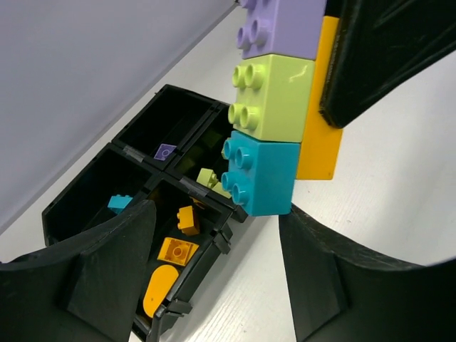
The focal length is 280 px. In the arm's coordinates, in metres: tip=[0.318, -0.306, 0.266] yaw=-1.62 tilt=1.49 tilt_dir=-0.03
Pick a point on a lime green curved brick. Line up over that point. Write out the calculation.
Lime green curved brick: at (273, 83)
Going straight down, the gripper lands at: (261, 298)
Offset right in the picture ≈ 0.035 m
Offset up in the picture ≈ 0.013 m
Picture right, in the arm's axes = (cos(yaw), sin(yaw)) = (cos(-1.62), sin(-1.62)) = (-0.049, -0.999)
Picture up, in the arm's axes = (-sin(yaw), cos(yaw)) = (0.999, -0.049)
Move = offset right · picture right + offset up · picture up = 0.035 · (-0.049, -0.999) + 0.013 · (0.999, -0.049) = (0.011, -0.036) m
Goal = tip + move = (0.318, -0.306) + (0.011, -0.036) = (0.329, -0.342) m
Distance to move = √(0.011² + (-0.036)²) = 0.038 m
Already lined up (within 0.02 m)? 0.038 ≥ 0.02, so no
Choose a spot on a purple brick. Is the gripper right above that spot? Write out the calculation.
Purple brick: at (283, 28)
Going straight down, the gripper lands at: (261, 298)
Offset right in the picture ≈ 0.042 m
Offset up in the picture ≈ 0.025 m
Picture right, in the arm's axes = (cos(yaw), sin(yaw)) = (cos(-1.62), sin(-1.62)) = (-0.049, -0.999)
Picture up, in the arm's axes = (-sin(yaw), cos(yaw)) = (0.999, -0.049)
Move = offset right · picture right + offset up · picture up = 0.042 · (-0.049, -0.999) + 0.025 · (0.999, -0.049) = (0.023, -0.043) m
Goal = tip + move = (0.318, -0.306) + (0.023, -0.043) = (0.341, -0.349) m
Distance to move = √(0.023² + (-0.043)²) = 0.049 m
Lined up (within 0.02 m)? 0.049 ≥ 0.02, so no
